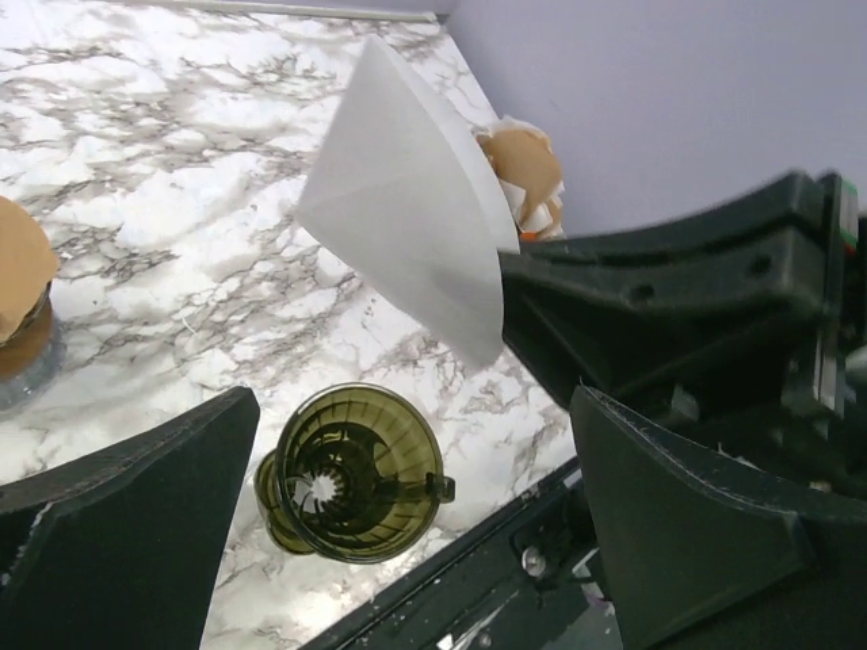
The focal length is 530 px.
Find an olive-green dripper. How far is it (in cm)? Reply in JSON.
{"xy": [354, 486], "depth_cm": 37.5}
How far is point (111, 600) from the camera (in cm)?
8.3
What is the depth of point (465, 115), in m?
0.832
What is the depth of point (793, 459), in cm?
16.3
